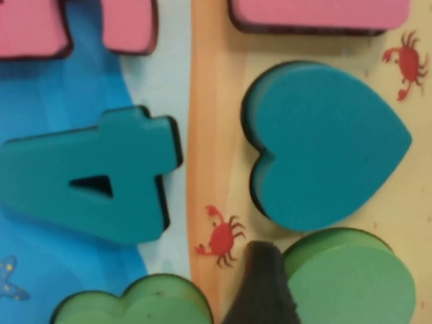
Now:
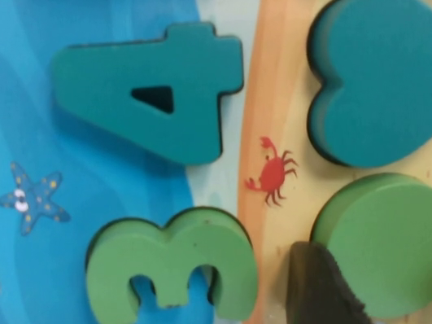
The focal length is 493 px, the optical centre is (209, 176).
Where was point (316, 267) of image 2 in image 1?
on the gripper
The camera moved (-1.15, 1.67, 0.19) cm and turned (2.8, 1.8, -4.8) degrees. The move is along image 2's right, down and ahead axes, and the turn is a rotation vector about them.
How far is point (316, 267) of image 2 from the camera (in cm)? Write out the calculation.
Same point in image 1: it moves with the camera, so can't triangulate
Estimated depth ~ 9.8 cm
